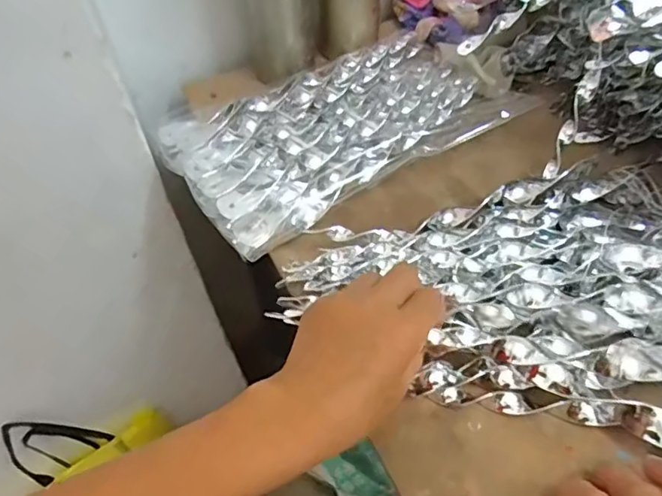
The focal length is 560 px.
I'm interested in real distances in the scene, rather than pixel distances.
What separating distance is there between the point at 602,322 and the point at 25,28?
1.468 ft

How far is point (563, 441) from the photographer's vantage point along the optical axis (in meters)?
0.37

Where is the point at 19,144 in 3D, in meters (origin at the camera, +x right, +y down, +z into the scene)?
(-0.258, -0.086, 0.466)

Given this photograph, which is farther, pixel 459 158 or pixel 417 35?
pixel 417 35

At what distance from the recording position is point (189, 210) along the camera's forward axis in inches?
23.30

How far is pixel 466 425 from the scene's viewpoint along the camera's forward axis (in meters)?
0.38

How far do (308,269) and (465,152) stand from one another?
0.23 m

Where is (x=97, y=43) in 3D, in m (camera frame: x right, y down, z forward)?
(-0.180, -0.157, 0.432)

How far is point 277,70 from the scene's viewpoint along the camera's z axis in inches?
23.41

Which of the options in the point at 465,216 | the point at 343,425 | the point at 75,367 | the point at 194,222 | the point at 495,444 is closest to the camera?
the point at 343,425

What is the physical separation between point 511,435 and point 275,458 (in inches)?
6.71

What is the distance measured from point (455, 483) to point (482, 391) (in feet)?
0.20

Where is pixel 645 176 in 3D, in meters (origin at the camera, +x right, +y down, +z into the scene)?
(0.271, -0.061, 0.477)

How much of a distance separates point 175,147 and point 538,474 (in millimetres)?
410

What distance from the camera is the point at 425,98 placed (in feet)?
1.78

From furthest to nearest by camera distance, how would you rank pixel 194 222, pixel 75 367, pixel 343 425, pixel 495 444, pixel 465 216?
pixel 75 367, pixel 194 222, pixel 465 216, pixel 495 444, pixel 343 425

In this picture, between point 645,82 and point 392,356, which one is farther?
point 645,82

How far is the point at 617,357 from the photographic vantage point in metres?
0.35

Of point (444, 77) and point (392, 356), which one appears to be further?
point (444, 77)

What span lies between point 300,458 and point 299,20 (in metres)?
0.43

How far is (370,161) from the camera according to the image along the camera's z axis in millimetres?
491

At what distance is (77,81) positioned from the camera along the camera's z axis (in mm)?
443

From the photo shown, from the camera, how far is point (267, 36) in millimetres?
574
